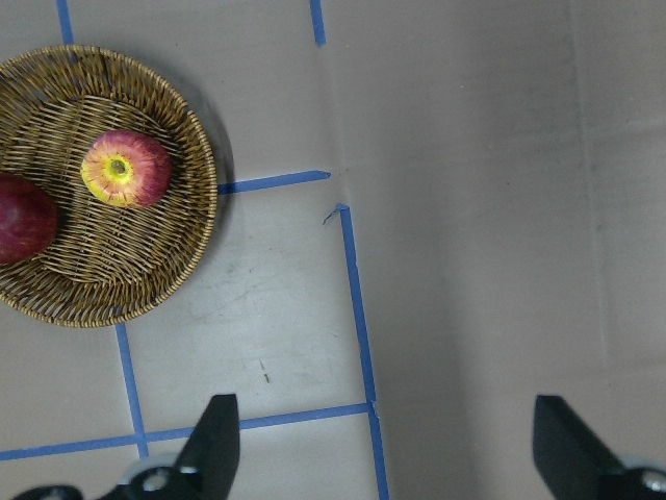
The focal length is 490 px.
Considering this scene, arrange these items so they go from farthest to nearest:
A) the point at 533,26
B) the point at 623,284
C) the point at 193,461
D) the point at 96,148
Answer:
the point at 623,284 → the point at 533,26 → the point at 96,148 → the point at 193,461

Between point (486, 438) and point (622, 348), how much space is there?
0.540 ft

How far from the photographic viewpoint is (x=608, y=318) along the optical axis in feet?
1.593

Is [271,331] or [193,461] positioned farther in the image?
[271,331]

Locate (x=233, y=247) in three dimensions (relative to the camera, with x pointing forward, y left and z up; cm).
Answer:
(47.5, 10.6, 0.2)

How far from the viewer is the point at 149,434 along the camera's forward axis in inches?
19.45

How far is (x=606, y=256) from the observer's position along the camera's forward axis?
47.8 cm

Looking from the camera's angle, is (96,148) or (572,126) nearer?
(96,148)

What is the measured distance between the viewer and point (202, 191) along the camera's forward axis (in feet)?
1.470

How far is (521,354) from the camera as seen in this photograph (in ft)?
1.601

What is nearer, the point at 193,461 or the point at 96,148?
the point at 193,461

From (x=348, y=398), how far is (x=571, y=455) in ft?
1.281

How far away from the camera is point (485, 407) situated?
1.618ft

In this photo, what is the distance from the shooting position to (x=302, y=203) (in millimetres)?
471

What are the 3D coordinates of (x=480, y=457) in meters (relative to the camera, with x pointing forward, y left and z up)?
(0.498, -0.142, -0.213)

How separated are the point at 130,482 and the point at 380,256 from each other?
1.267 ft

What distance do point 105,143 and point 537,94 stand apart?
39.1 centimetres

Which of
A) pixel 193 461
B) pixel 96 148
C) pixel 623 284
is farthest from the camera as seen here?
pixel 623 284

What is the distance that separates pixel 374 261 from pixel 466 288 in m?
0.095

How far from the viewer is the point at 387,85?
0.458 m

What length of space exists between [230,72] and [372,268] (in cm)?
23.0

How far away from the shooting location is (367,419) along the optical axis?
0.493 metres

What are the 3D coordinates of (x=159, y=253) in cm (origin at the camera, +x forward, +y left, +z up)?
(47.0, 17.6, -0.4)
